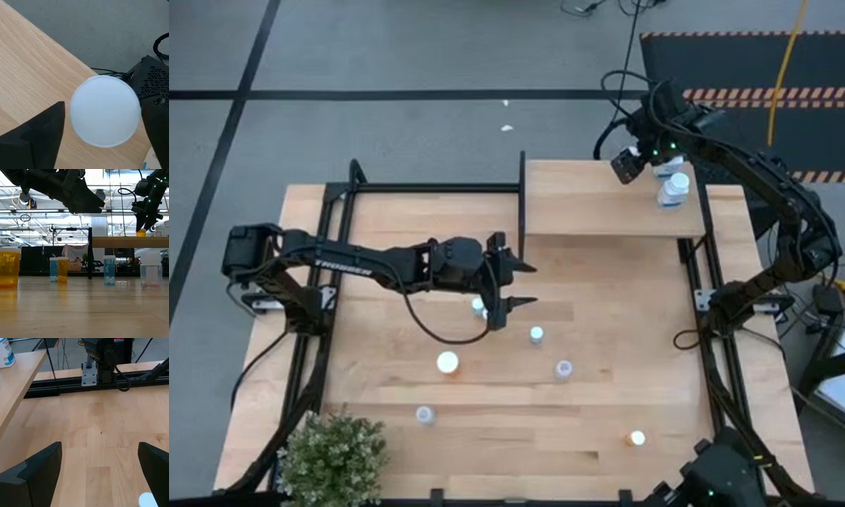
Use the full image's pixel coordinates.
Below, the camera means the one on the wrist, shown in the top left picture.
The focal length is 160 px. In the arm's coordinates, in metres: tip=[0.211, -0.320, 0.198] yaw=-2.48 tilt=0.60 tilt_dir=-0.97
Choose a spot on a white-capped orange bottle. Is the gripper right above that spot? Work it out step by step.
White-capped orange bottle: at (105, 111)
Where the gripper would land: (103, 107)
Gap right in the image ≈ 0.000 m
Gap up in the image ≈ -0.004 m
Image right, in the arm's axes = (cos(yaw), sin(yaw)) = (cos(-2.48), sin(-2.48)) = (-0.789, -0.614)
Image up, in the arm's axes = (-sin(yaw), cos(yaw)) = (0.614, -0.789)
Move = gap right × image right + gap up × image up = 0.000 × (-0.789, -0.614) + (-0.004) × (0.614, -0.789) = (-0.002, 0.003) m
Goal = tip + move = (0.211, -0.320) + (-0.002, 0.003) = (0.209, -0.317) m
Length of the move = √((-0.002)² + 0.003²) = 0.004 m
Lined up (within 0.02 m)? 0.004 < 0.02, so yes
